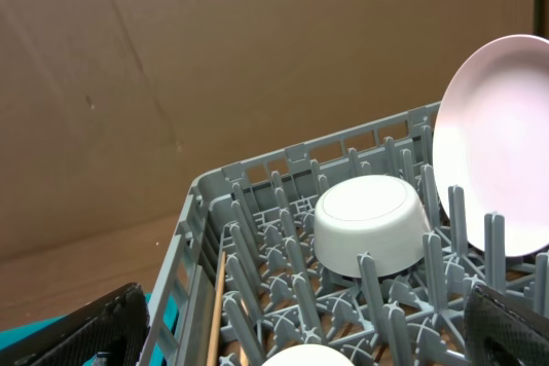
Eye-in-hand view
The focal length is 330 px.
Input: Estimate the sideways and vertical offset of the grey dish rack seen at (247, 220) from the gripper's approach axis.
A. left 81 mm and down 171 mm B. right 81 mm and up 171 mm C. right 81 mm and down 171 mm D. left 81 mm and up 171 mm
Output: A
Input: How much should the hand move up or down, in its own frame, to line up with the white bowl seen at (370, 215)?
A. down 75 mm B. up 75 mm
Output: A
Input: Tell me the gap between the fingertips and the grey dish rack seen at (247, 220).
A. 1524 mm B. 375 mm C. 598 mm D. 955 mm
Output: B
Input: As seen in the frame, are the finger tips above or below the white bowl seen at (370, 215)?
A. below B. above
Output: A
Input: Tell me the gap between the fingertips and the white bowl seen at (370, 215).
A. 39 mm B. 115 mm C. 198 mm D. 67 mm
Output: C
